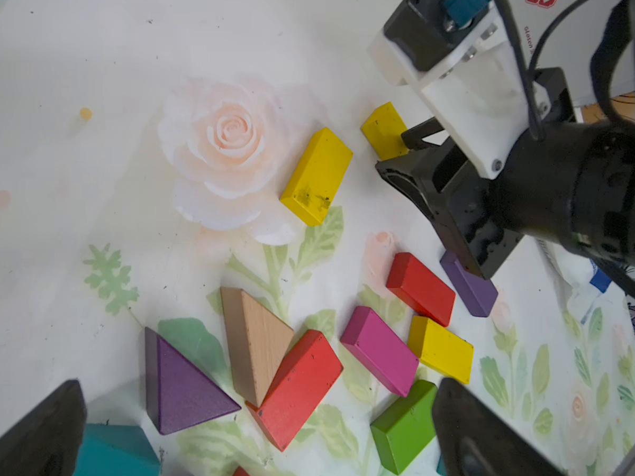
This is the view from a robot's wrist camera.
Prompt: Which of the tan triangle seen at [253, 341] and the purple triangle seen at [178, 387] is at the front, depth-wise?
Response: the purple triangle

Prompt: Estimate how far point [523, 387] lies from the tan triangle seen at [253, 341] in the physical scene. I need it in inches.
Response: 12.6 inches

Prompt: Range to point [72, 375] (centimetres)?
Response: 16.3 centimetres

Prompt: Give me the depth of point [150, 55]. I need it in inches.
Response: 7.6 inches

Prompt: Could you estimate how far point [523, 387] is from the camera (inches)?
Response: 15.7 inches

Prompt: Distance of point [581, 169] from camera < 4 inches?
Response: no

